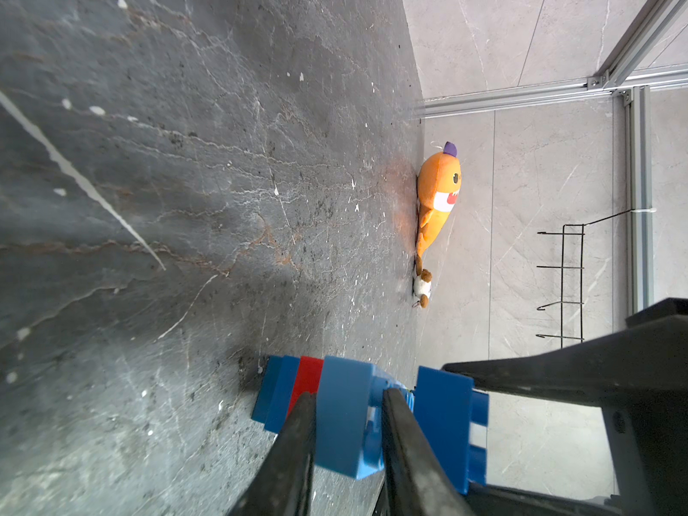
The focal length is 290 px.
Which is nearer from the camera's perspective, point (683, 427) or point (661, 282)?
point (683, 427)

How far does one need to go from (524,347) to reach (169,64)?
2.705 ft

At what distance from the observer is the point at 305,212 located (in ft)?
0.657

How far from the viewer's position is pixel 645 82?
59.8 centimetres

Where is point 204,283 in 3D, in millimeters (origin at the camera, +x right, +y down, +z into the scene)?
(-59, 10, 125)

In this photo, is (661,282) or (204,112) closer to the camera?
(204,112)

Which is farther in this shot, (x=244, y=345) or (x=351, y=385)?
(x=244, y=345)

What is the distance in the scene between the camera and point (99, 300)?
0.293 feet

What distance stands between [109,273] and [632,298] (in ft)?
2.839

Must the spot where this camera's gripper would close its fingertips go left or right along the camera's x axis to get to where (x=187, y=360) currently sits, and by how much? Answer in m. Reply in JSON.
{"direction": "left", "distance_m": 0.065}

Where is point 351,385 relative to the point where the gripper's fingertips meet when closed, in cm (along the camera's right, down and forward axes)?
(0.1, -0.7, 0.2)

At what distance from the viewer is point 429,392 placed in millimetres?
104

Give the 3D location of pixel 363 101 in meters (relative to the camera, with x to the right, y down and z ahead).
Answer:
(0.022, -0.156, 0.300)

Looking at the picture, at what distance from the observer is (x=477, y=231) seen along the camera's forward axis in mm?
749

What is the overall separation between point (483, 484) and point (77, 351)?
13.1 cm

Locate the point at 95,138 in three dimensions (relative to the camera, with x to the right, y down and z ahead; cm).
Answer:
(-7.3, -3.3, 8.5)

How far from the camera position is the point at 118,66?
8.9 centimetres

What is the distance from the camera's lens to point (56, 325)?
0.081 meters

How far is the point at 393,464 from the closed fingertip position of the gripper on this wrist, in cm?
2.4

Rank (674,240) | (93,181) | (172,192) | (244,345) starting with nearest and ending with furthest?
1. (93,181)
2. (172,192)
3. (244,345)
4. (674,240)

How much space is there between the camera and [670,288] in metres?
0.596

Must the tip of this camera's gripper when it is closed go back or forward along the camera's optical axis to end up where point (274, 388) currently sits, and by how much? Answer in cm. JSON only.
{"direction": "forward", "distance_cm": 6.1}

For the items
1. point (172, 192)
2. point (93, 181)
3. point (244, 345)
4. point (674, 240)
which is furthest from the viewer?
point (674, 240)

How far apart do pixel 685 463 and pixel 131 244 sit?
200 mm

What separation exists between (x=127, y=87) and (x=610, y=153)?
35.04 inches

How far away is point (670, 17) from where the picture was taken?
0.445m

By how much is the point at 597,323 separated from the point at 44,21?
2.900 ft
